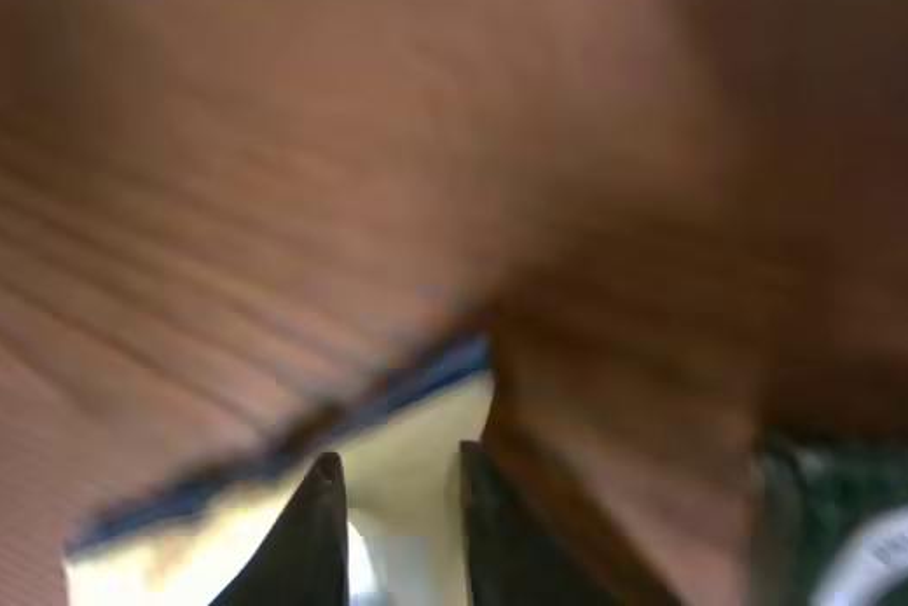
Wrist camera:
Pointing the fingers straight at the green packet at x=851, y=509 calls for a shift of 0.09 m to the right and 0.01 m down.
